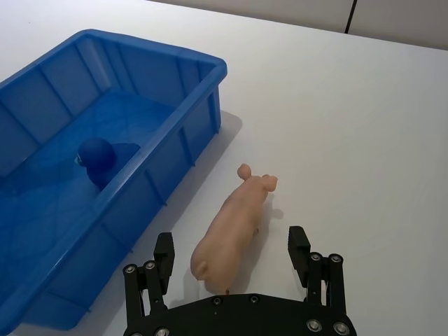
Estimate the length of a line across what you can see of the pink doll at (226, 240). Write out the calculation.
True size ≈ 8.0 cm
Edges: (205, 284), (257, 176)
Apparent size = √((257 - 205)² + (284 - 176)²) = 120 px
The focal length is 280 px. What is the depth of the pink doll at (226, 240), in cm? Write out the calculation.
Distance from the camera = focal length · true size / apparent size = 280 · 8.0 / 120 = 18.7 cm
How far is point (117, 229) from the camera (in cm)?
18.7
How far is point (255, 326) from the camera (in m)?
0.10
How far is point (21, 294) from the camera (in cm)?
13.3
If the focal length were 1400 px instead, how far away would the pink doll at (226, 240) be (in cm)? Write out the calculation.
Distance from the camera = focal length · true size / apparent size = 1400 · 8.0 / 120 = 93.3 cm
